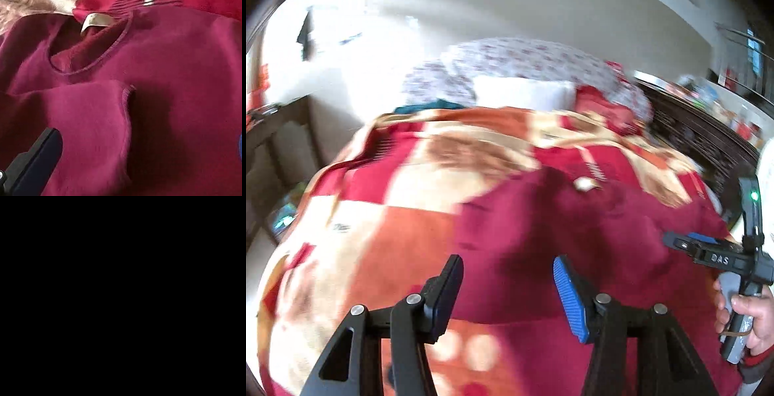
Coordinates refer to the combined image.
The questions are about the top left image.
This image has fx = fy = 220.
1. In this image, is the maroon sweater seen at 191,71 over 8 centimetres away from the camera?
Yes.
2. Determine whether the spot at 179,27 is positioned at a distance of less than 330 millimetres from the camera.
Yes.
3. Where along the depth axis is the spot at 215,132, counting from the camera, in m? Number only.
0.121
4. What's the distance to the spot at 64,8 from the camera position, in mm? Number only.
329
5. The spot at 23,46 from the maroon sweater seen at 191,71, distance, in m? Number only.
0.192
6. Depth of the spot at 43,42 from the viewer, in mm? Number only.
239
